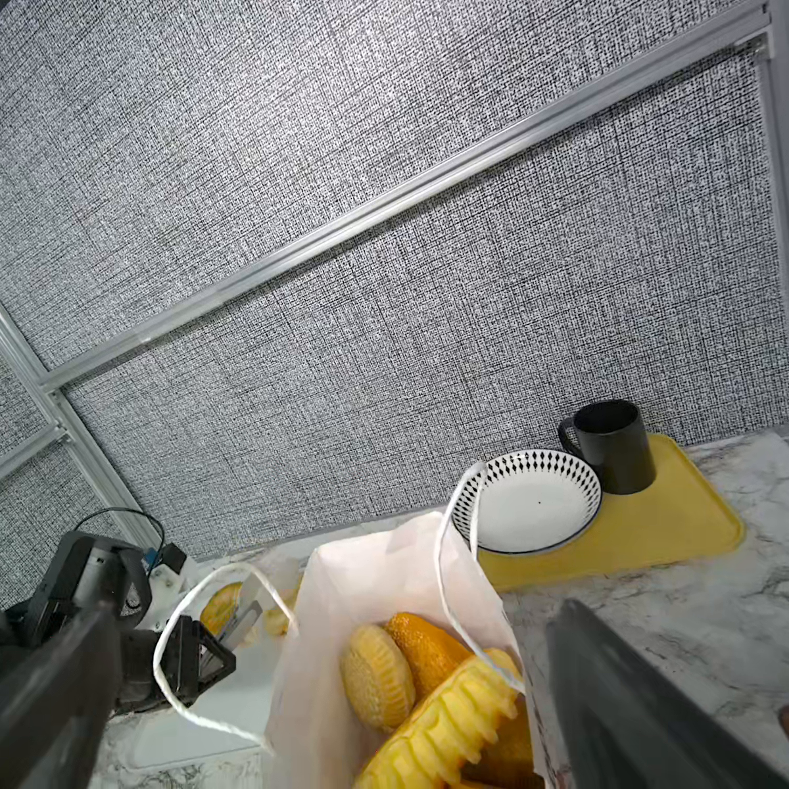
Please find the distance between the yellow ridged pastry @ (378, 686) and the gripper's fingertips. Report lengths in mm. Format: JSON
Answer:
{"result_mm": 295}
